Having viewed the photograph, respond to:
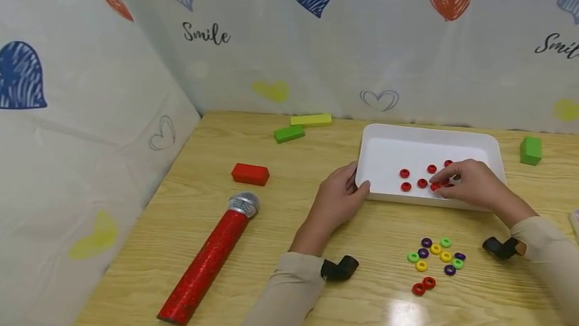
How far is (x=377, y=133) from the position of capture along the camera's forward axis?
0.641 m

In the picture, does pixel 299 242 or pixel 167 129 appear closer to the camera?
pixel 299 242

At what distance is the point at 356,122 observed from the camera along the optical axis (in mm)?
749

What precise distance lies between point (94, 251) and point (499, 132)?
30.91 inches

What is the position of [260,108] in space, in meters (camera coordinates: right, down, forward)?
(-0.063, -0.134, 0.772)

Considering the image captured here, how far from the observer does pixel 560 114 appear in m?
0.610

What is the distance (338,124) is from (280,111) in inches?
5.29

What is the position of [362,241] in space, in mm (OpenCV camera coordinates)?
(121, 147, 551)

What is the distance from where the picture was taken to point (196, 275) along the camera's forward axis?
1.703 feet

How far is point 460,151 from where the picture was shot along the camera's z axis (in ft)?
2.053

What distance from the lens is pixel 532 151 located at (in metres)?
0.585

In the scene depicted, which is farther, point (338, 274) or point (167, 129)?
point (167, 129)

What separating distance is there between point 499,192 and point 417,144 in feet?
0.674

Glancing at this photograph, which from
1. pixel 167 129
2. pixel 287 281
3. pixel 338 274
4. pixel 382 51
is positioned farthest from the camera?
pixel 167 129

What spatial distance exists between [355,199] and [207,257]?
24.2 centimetres

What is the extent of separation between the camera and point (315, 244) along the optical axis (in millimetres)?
510

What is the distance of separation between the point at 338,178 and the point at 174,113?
36.3 cm

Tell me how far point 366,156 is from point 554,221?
1.183 feet

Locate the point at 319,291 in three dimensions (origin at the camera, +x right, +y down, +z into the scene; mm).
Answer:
(42, 198, 472)

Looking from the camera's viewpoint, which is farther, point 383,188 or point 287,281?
point 383,188

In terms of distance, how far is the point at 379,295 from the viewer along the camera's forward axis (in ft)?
1.605

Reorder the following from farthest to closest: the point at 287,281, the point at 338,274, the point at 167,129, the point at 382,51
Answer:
the point at 167,129 > the point at 382,51 > the point at 338,274 > the point at 287,281

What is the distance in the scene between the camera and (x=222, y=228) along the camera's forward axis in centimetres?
56.1
